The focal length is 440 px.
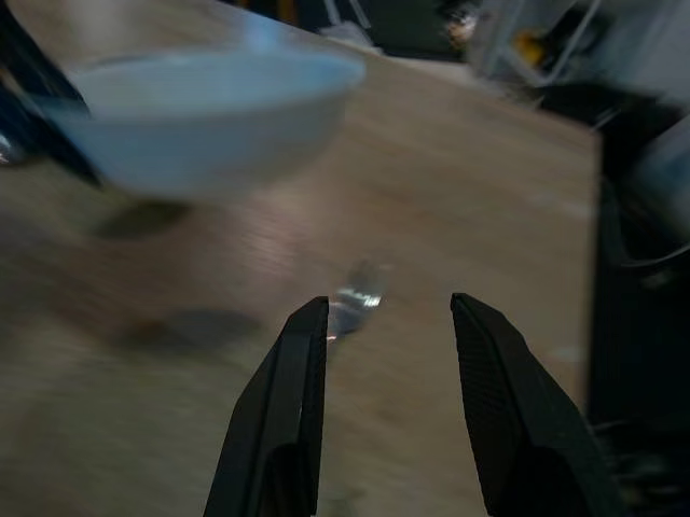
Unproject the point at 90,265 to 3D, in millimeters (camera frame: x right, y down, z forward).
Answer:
(-153, 8, 258)

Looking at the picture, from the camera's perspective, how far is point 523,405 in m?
0.070

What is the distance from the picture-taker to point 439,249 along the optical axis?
33.0 cm

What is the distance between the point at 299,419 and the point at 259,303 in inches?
7.87

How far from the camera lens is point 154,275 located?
0.264m

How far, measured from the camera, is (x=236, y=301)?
26.1cm

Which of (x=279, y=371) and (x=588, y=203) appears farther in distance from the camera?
(x=588, y=203)

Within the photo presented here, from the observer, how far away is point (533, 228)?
0.370m

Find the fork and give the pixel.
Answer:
(356, 296)

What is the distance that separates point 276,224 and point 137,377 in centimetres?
14.2

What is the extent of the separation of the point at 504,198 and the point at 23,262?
36.2 centimetres

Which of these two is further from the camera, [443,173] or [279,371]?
[443,173]

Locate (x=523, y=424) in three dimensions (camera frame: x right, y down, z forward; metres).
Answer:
(0.027, 0.027, 0.067)

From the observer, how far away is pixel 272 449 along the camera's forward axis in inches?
2.55

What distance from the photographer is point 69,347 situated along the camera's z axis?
21.7cm

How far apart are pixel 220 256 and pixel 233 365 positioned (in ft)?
0.272

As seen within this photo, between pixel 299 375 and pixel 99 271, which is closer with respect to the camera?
pixel 299 375

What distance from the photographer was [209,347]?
234 mm
